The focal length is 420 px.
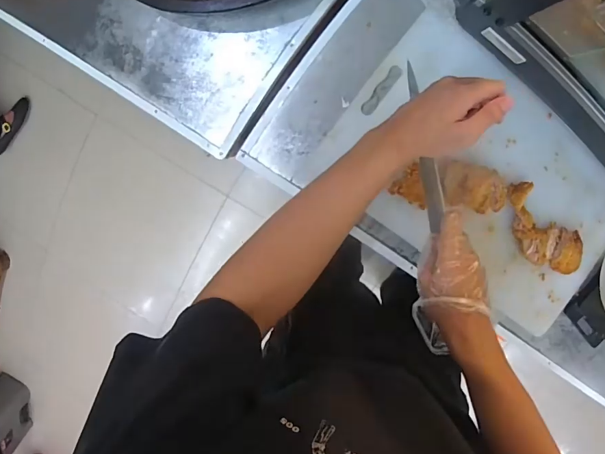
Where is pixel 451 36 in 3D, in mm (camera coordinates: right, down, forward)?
(185, -252, 486)

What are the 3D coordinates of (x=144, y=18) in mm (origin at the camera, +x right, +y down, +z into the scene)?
(-231, -292, 516)

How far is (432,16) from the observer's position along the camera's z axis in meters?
0.480

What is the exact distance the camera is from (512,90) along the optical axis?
19.81 inches

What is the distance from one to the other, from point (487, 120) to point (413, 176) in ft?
0.505

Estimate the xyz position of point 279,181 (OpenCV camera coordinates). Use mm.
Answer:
(-32, -61, 569)

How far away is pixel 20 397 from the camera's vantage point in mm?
1675

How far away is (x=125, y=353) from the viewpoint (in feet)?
1.124

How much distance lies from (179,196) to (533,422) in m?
1.285

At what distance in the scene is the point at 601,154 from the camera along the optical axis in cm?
49.1

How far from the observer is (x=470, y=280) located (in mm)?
426

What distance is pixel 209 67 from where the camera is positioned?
53.0 cm

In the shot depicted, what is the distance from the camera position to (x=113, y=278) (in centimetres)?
140.3

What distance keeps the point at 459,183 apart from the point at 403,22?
9.11 inches

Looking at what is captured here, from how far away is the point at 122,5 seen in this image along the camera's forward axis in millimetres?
513

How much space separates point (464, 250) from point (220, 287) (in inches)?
10.24

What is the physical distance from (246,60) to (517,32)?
0.335 m
